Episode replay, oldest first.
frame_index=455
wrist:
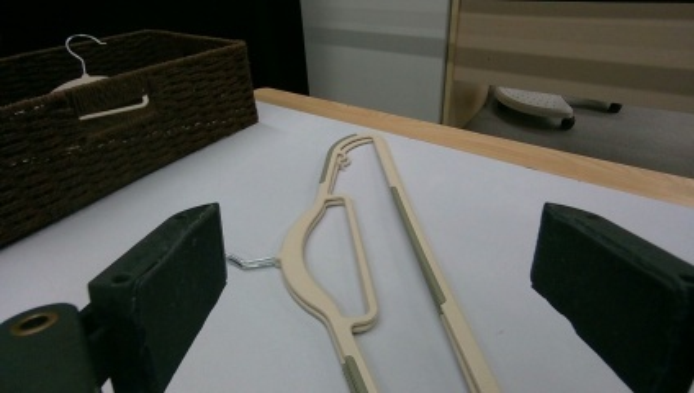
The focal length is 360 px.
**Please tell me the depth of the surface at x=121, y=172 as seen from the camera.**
417 mm

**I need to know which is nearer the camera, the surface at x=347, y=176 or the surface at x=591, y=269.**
The surface at x=591, y=269

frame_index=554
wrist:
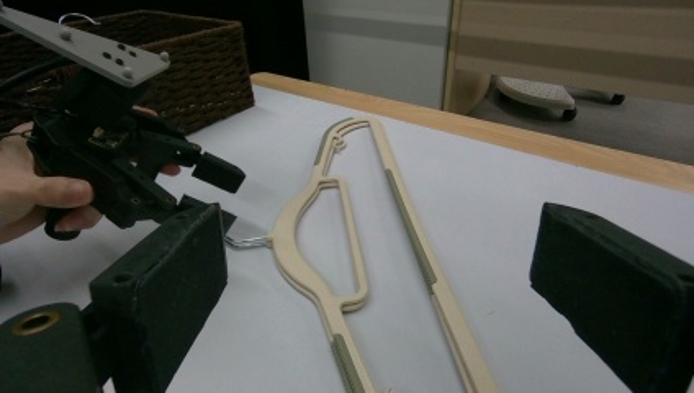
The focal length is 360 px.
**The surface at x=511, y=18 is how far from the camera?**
1257 mm

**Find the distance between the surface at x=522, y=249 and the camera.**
282 mm

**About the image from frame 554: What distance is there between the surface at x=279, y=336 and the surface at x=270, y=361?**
17 mm

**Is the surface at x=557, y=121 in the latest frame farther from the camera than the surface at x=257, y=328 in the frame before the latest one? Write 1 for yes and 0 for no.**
1

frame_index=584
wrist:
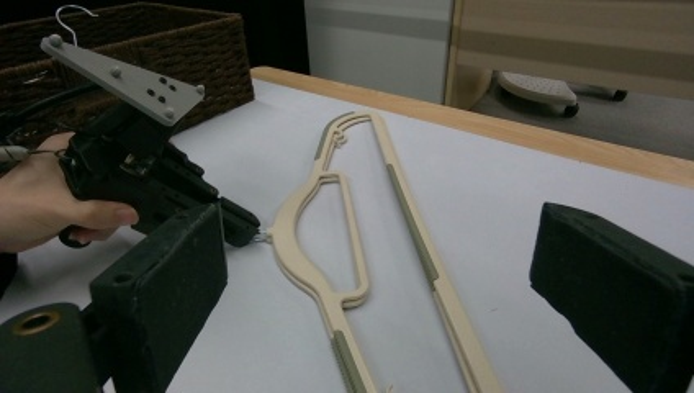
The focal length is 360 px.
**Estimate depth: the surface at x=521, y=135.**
453 mm

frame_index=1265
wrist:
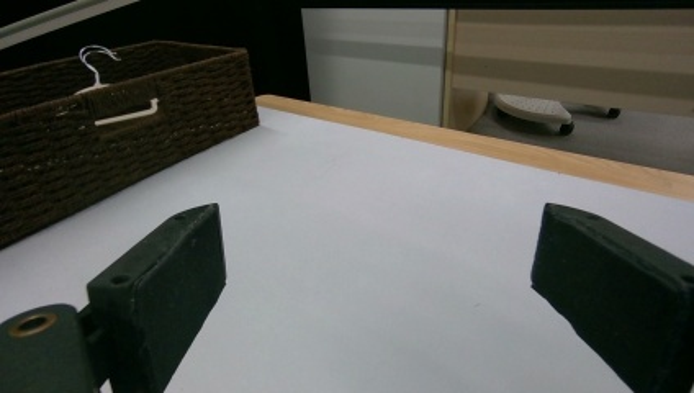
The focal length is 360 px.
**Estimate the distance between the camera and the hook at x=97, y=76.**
593 mm

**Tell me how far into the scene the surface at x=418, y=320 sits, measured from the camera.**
258 mm

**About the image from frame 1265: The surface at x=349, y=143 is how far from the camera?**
502 mm

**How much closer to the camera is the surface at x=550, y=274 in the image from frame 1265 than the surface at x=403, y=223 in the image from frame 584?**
218 mm

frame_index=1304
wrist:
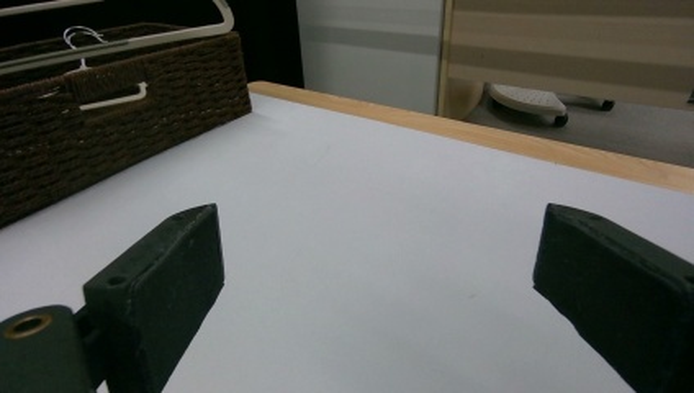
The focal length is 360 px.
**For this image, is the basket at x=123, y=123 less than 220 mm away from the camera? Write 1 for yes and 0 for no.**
0

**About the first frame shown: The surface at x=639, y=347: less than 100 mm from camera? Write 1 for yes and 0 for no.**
1

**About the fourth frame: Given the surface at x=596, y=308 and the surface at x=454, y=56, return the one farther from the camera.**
The surface at x=454, y=56

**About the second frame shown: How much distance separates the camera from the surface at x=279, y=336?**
237 mm

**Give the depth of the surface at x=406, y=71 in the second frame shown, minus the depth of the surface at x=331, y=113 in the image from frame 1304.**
1007 mm

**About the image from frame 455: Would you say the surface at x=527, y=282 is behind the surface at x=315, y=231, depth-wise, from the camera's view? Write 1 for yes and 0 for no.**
0

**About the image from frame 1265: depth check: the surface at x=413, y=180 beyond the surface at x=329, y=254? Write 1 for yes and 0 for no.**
1

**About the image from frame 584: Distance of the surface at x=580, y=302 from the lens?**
81 mm

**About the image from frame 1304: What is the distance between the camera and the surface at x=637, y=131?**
1650 mm

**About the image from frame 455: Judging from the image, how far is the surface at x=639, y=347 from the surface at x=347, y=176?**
355 mm

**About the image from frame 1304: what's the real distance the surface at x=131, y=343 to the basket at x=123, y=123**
446 mm

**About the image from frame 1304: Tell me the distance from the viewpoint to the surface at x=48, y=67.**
551 mm

